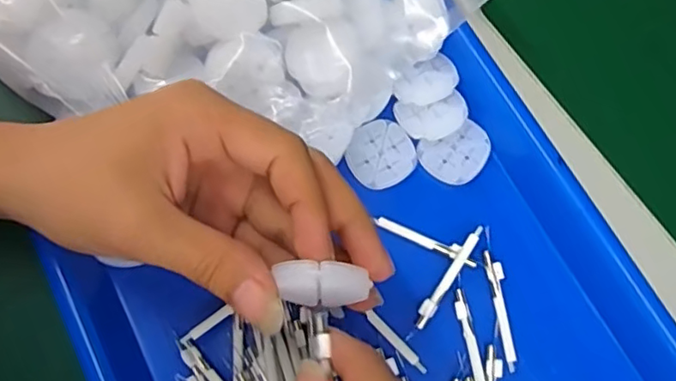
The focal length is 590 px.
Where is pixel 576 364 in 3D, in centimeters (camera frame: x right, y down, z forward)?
(11.9, 8.7, 29.6)

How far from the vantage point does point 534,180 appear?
1.029ft

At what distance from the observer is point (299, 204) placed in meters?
0.208

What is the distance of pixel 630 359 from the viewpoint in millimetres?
292

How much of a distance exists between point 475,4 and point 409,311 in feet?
0.516

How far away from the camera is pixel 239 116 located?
0.695 ft

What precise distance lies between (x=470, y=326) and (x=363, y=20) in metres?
0.163

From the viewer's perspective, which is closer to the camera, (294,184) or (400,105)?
(294,184)

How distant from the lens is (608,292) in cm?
29.7

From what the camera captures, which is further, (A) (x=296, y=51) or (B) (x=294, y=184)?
(A) (x=296, y=51)

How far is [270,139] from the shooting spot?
0.689 feet

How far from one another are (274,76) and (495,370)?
17.7 centimetres

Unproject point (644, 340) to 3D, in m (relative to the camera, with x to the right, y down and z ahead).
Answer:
(0.149, 0.073, 0.289)

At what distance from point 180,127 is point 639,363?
243mm

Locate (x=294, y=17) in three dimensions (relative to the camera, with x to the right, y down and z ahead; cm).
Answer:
(-2.2, -8.8, 30.3)

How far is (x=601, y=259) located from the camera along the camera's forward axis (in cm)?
30.0

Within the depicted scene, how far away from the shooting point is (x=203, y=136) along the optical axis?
210mm

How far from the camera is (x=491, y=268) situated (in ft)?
0.986

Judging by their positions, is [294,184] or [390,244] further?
[390,244]

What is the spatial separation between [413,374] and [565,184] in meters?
0.125
